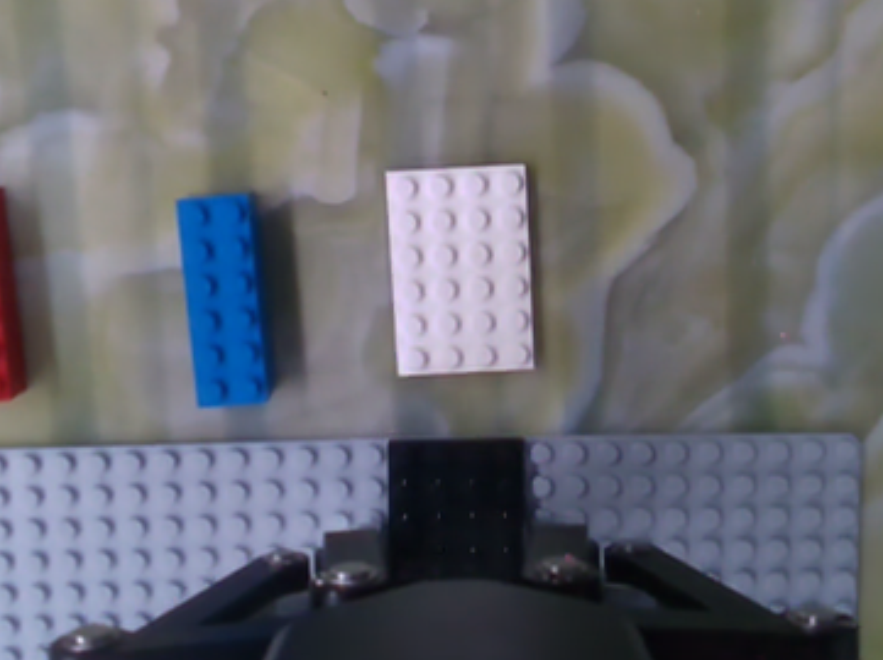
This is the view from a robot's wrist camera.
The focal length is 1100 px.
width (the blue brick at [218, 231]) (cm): 1.7
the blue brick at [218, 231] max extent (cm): 4.7
